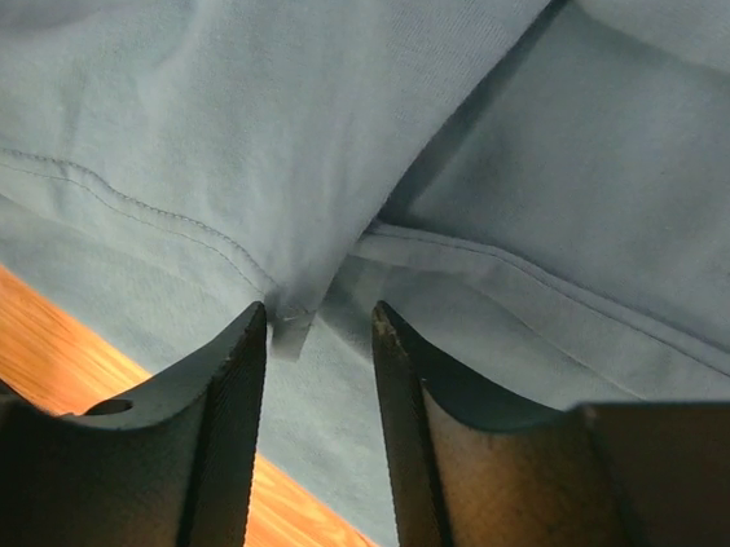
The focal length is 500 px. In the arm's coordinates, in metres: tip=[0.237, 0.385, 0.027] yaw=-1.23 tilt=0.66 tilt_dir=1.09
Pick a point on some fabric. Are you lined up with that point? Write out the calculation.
Fabric: pixel (189, 132)
Going straight down, the gripper lands at: (333, 308)
Error right in the picture ≈ -0.048 m
Error up in the picture ≈ 0.051 m
Picture right, in the arm's axes = (cos(yaw), sin(yaw)) = (cos(-1.23), sin(-1.23)) = (0.334, -0.942)
Picture up, in the arm's axes = (-sin(yaw), cos(yaw)) = (0.942, 0.334)
Move = error right · picture right + error up · picture up = -0.048 · (0.334, -0.942) + 0.051 · (0.942, 0.334) = (0.032, 0.062) m
New position = tip + move = (0.237, 0.385) + (0.032, 0.062) = (0.269, 0.447) m
Distance to move = √(0.032² + 0.062²) = 0.070 m
Lined up (within 0.02 m)? 0.070 ≥ 0.02, so no
